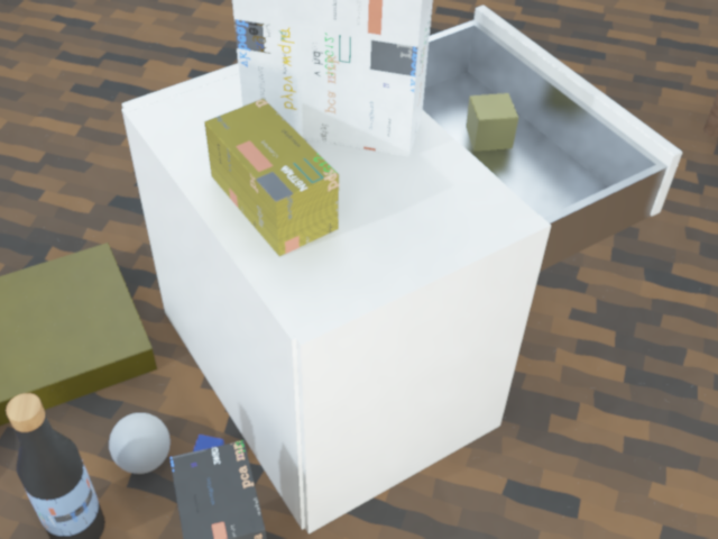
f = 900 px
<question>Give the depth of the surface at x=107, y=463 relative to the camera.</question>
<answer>1016 mm.</answer>
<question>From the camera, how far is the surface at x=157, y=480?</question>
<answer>1003 mm.</answer>
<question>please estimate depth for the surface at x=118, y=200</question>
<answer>1310 mm.</answer>
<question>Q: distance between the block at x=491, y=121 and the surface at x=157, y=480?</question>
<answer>552 mm.</answer>
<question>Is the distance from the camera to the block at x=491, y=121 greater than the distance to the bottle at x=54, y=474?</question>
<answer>Yes.</answer>
